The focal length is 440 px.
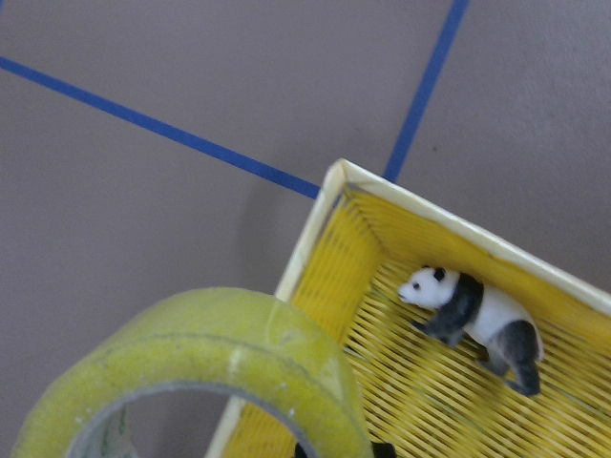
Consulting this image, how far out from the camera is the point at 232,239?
355 millimetres

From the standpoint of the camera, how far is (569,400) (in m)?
0.27

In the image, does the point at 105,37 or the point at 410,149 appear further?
the point at 105,37

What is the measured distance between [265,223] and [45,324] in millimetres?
233

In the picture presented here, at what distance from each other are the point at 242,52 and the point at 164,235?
166 mm

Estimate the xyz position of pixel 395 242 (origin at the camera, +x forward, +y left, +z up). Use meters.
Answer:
(0.273, -0.056, -0.010)

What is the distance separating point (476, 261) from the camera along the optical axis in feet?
0.75

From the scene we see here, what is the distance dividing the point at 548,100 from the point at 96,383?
1.031 ft

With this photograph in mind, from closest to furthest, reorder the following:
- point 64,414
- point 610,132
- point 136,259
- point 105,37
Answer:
1. point 64,414
2. point 610,132
3. point 136,259
4. point 105,37

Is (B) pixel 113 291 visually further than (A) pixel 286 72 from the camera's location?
Yes

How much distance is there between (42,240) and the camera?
409 mm

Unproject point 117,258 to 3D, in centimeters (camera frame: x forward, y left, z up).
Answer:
(38.5, 16.4, -2.7)

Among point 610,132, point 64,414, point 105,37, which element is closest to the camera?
point 64,414

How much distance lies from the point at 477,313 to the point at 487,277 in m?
0.03

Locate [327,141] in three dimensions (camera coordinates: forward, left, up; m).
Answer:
(0.341, -0.017, 0.066)

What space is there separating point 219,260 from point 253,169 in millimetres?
79

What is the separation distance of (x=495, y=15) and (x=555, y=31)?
0.134ft

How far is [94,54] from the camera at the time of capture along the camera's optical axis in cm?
40.8

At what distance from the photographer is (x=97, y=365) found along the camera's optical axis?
0.12 metres

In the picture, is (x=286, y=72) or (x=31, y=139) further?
(x=31, y=139)

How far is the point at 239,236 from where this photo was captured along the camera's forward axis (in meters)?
0.35

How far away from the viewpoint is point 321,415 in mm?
120

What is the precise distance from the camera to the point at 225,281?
0.35 meters
